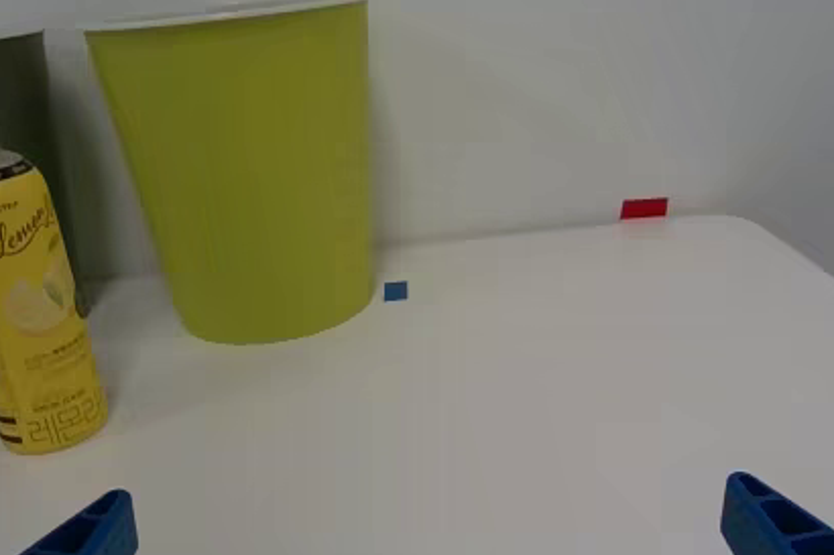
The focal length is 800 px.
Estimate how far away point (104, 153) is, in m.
0.69
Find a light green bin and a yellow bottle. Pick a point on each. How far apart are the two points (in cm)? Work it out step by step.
Light green bin: pixel (251, 165), depth ≈ 52.3 cm
Yellow bottle: pixel (7, 269), depth ≈ 42.3 cm
Difference across the image ≈ 12.8 cm
Depth difference = 52.3 - 42.3 = 10.0 cm
Distance = √(difference across the image² + depth difference²) = √(12.8² + 10.0²) = 16.2 cm
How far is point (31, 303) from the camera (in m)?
0.44
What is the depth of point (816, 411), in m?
0.45
